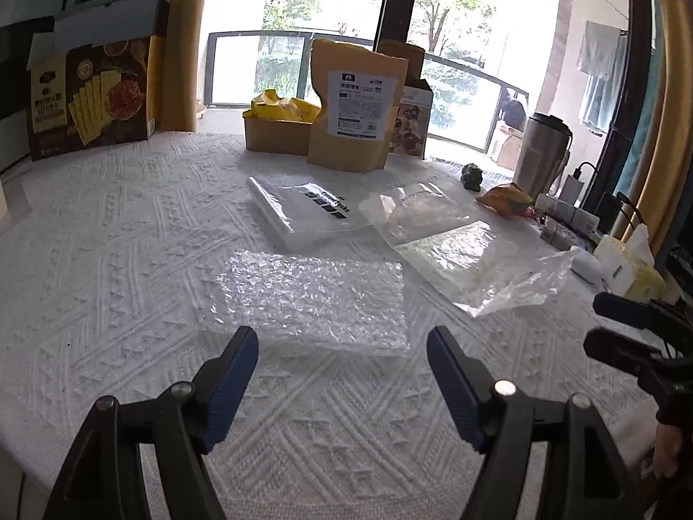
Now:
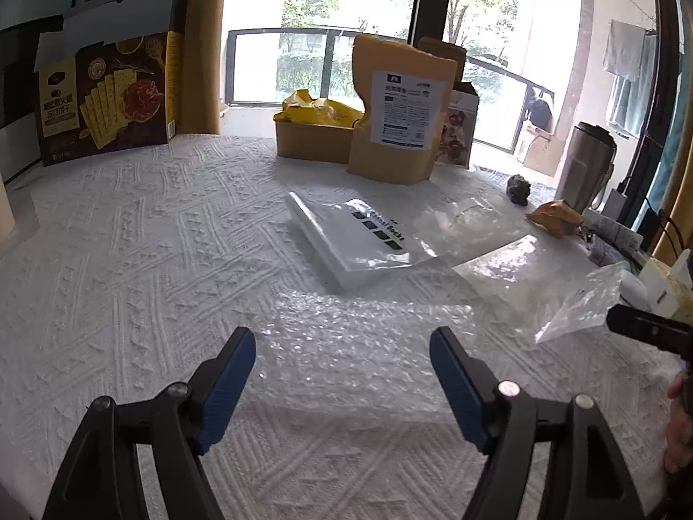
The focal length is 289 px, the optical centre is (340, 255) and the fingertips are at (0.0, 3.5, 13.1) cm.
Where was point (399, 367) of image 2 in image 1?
[327, 307]
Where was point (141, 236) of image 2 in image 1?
[122, 214]
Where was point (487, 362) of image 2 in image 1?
[415, 311]
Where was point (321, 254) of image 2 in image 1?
[273, 224]
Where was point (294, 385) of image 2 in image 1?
[238, 318]
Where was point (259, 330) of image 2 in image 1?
[214, 279]
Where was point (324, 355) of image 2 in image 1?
[264, 296]
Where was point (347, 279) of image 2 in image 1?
[292, 240]
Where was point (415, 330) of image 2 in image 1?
[345, 279]
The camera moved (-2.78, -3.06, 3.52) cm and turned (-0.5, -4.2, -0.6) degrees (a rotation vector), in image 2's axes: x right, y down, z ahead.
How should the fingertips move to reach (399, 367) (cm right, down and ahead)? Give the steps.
Same point in image 1: (327, 307)
Lens distortion: too large to triangulate
Depth ≈ 15.8 cm
Right of the camera ≈ 3.4 cm
Down from the camera ≈ 6.6 cm
From the fingertips = (right, down, depth) − fingertips = (3.4, 6.6, 15.8) − (0.0, 3.5, 13.1) = (3.4, 3.1, 2.7) cm
Is that point where the fingertips would close? no
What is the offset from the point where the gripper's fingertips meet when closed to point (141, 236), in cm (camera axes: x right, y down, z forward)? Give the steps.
Same point in image 1: (122, 214)
Lens distortion: too large to triangulate
Depth ≈ 22.3 cm
Right of the camera ≈ -18.7 cm
Down from the camera ≈ -1.8 cm
From the fingertips = (right, down, depth) − fingertips = (-18.7, -1.8, 22.3) − (0.0, 3.5, 13.1) = (-18.7, -5.3, 9.2) cm
Is that point where the fingertips would close? no
